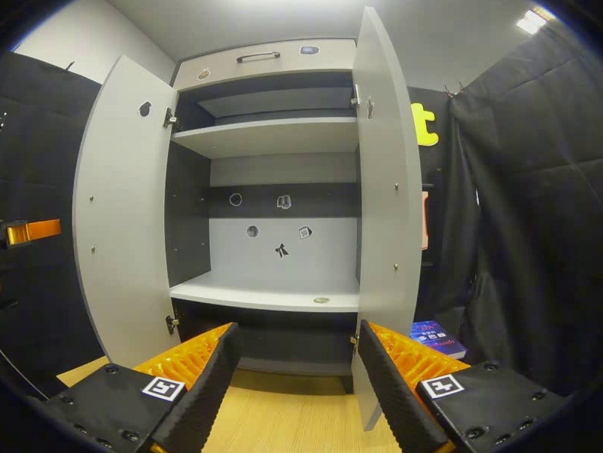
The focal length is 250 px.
Input: how much behind the top drawer at [267, 57] is the surface at [304, 218]
Answer in meters. A rough figure will do. Digits only.
Output: 0.29
Input: Which one's further back, the surface at [461, 248] or the surface at [331, 96]?
Output: surface at [461, 248]
Input: Range to the shoe cabinet at [267, 136] (meters)? A rough figure will do. Digits only.
Output: 0.57
Input: Is the surface at [461, 127] less than 2 m from the camera? Reply YES or NO.
Output: YES.
Input: Check whether the distance from the camera to the book at [437, 338] exceeds 1 m. Reply YES or NO.
Output: NO.
Input: What's the z-distance of the surface at [438, 291] from the camera (meters)? A rough figure will do. Digits only.
Output: 0.93
Input: What's the range from the camera to the surface at [189, 396] (meters)? A rough figure will do. Digits only.
Output: 0.06
Input: please estimate depth for the surface at [260, 334]
Answer in meters. A rough figure will do. Digits only.
Output: 0.65
